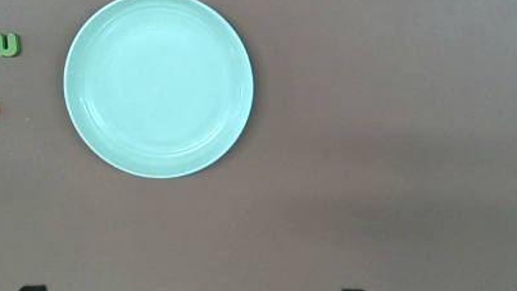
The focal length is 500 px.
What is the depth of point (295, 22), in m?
0.536
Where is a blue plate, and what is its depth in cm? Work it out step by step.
Pixel: (158, 80)
Edge pixels: (64, 84), (252, 84)
Apparent size = 252 - 64 = 188 px
Physical size: about 19.7 cm
Distance = focal length * physical size / apparent size = 500 * 19.7 / 188 = 52.4 cm
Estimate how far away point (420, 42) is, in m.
0.543
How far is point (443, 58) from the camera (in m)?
0.547
